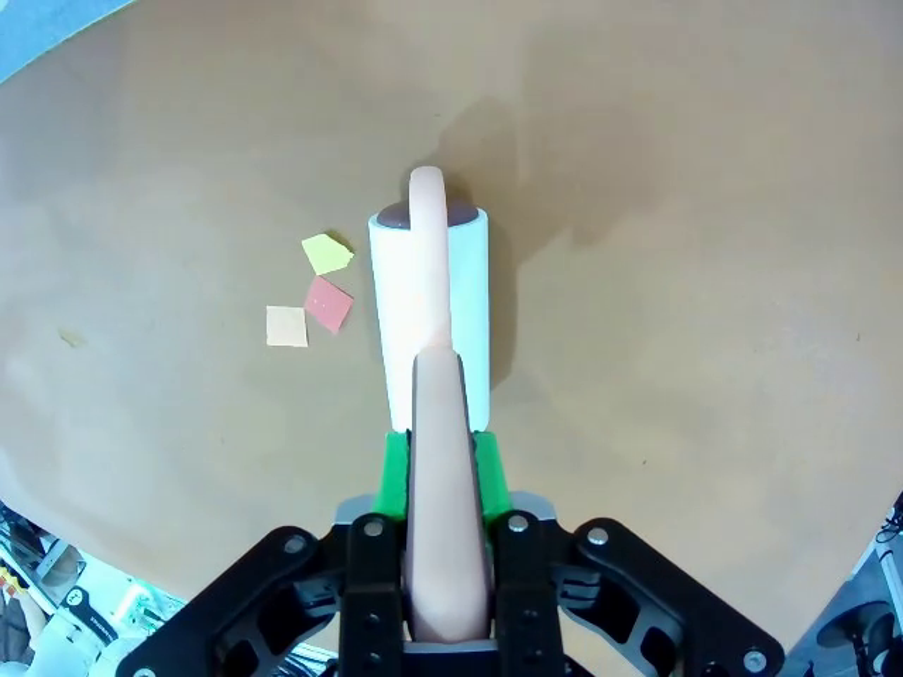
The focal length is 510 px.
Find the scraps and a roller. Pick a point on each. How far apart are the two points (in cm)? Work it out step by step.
Scraps: pixel (318, 294), depth ≈ 26.8 cm
Roller: pixel (431, 318), depth ≈ 19.1 cm
Gap in the image plane ≈ 6.7 cm
Depth gap = 26.8 − 19.1 = 7.7 cm
Total distance = √(gap in the image plane² + depth gap²) = √(6.7² + 7.7²) = 10.2 cm
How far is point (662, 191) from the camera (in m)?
0.202
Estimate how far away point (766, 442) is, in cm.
24.7
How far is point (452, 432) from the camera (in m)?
0.149
